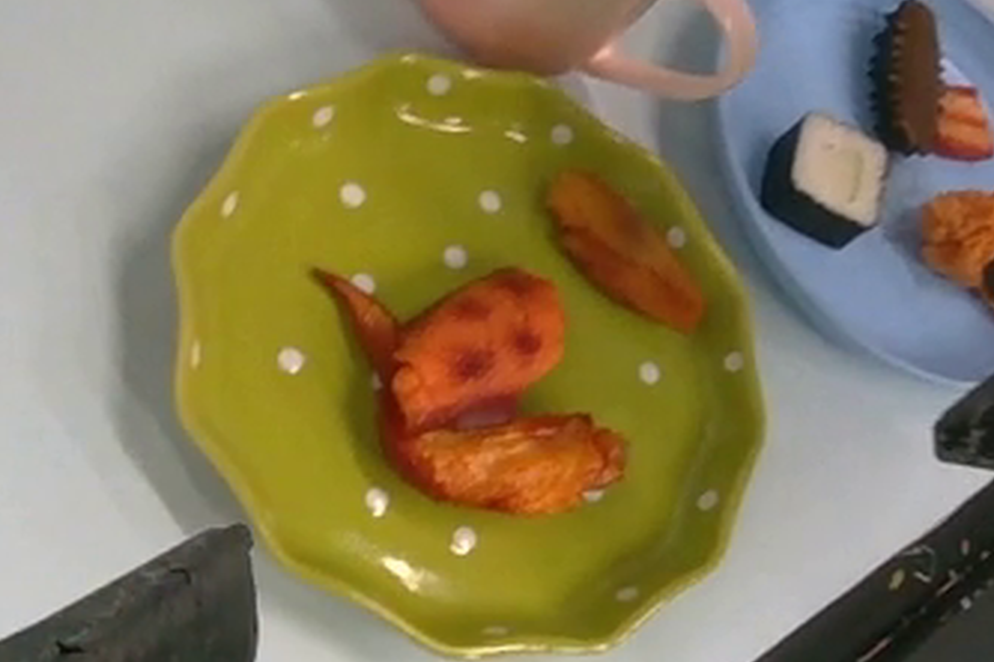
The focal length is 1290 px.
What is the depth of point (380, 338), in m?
0.380
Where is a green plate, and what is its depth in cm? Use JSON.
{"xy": [386, 174], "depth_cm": 41.0}
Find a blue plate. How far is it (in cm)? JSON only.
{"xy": [870, 293], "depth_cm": 50.6}
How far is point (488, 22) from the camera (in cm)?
43.3
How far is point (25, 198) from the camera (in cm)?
36.0
